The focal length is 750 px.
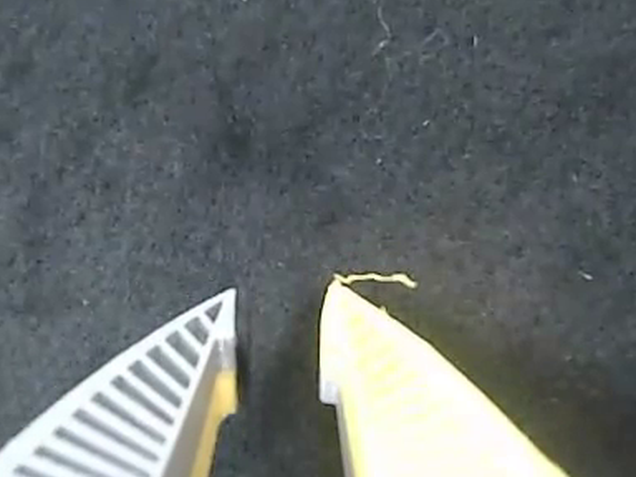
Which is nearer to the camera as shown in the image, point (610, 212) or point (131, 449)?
point (131, 449)

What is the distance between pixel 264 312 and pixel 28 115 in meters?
0.060

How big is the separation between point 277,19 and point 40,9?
0.155 feet

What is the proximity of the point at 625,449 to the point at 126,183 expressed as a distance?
0.332ft

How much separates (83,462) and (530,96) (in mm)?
97

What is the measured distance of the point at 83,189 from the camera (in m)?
0.143

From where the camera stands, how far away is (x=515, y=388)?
0.450 feet

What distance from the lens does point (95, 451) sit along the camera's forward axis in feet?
0.298

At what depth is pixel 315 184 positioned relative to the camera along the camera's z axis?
0.140 m

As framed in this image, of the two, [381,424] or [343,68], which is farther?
[343,68]

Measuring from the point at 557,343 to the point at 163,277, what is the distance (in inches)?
2.84

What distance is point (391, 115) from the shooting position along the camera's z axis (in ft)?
0.455

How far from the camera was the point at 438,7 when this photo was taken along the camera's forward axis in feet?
0.453

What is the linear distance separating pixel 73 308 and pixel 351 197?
5.7 centimetres

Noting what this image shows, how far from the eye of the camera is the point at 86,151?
143 mm

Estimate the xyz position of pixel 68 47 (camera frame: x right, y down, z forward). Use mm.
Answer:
(-49, -37, 144)

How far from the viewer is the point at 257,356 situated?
0.461ft

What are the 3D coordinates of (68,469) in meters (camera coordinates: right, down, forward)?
(-0.029, 0.027, 0.088)

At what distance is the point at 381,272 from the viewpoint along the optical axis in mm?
139

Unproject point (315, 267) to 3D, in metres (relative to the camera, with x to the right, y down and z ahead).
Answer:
(0.000, 0.005, 0.140)

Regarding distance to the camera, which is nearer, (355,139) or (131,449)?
(131,449)
